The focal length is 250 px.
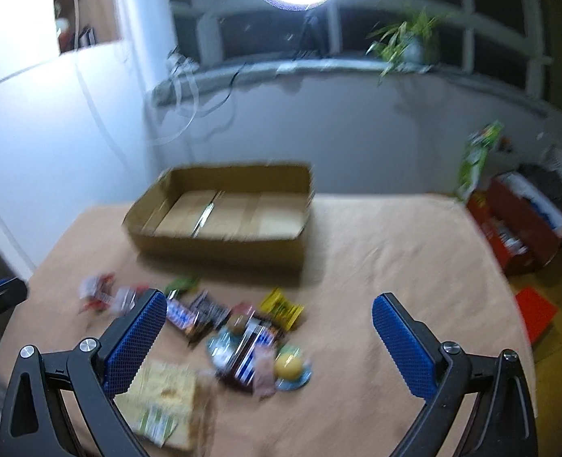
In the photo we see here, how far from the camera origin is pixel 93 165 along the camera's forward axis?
1.646 feet

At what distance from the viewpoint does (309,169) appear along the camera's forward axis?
36.5cm

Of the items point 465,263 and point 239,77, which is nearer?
point 465,263

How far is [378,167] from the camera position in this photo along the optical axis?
2.545 ft

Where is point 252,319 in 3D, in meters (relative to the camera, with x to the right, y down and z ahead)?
(-0.028, 0.092, 0.241)

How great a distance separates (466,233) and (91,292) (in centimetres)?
54.7

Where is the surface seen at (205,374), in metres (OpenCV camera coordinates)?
(-0.073, 0.145, 0.208)

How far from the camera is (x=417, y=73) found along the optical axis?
55.1 cm

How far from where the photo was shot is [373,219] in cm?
36.2

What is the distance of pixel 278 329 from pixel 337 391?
8.6cm

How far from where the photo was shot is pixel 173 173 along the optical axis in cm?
42.2

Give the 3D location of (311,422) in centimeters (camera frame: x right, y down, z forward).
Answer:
(3.0, 16.9, 16.8)

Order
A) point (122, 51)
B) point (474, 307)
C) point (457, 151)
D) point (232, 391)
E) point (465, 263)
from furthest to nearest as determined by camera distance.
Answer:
point (457, 151)
point (122, 51)
point (465, 263)
point (474, 307)
point (232, 391)

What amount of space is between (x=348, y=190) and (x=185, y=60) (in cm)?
80.1

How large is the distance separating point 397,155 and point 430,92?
0.248 meters

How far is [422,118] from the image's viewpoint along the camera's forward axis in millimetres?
641

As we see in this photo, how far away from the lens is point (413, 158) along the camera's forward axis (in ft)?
2.413

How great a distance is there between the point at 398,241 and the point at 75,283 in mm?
504

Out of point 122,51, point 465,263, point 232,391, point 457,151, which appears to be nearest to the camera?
point 232,391

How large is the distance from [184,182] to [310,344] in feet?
1.168

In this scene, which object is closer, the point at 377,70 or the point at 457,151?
the point at 377,70

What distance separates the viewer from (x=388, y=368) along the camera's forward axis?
0.647 ft

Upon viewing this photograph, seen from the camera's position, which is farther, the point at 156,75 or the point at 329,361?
the point at 156,75
